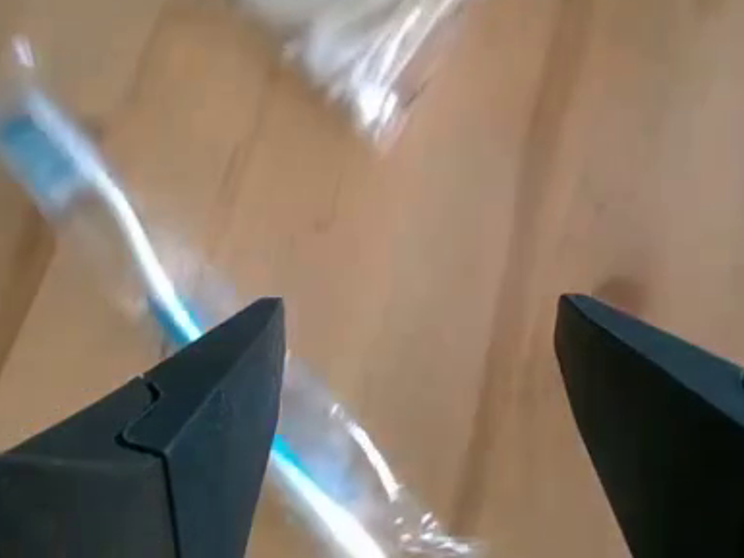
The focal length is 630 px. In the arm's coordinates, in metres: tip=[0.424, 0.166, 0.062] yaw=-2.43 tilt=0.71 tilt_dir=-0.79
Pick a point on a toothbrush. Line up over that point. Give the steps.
Toothbrush: pixel (53, 161)
Where the gripper would land: (425, 356)
Error right in the image ≈ -0.102 m
Error up in the image ≈ 0.051 m
Image right, in the arm's axes = (cos(yaw), sin(yaw)) = (cos(-2.43), sin(-2.43)) = (-0.757, -0.653)
Image up, in the arm's axes = (-sin(yaw), cos(yaw)) = (0.653, -0.757)
Move = error right * image right + error up * image up = -0.102 * (-0.757, -0.653) + 0.051 * (0.653, -0.757) = (0.111, 0.028) m
Target = tip + move = (0.424, 0.166) + (0.111, 0.028) = (0.535, 0.194) m
Distance to move = sqrt(0.111^2 + 0.028^2) = 0.114 m
Lined up to begin with (within 0.02 m)? 0.114 >= 0.02, so no
